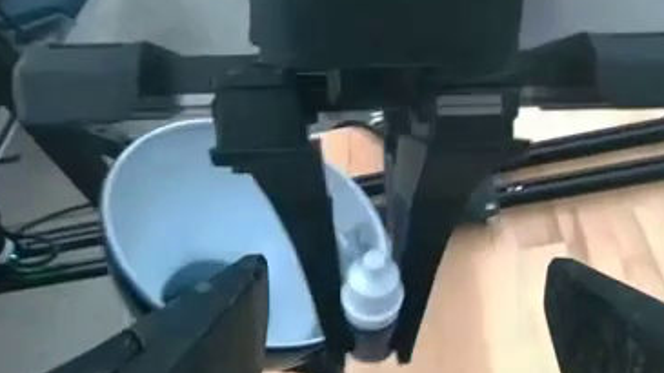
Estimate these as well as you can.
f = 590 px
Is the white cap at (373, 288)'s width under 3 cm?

yes

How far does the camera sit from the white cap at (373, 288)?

~16.7 cm

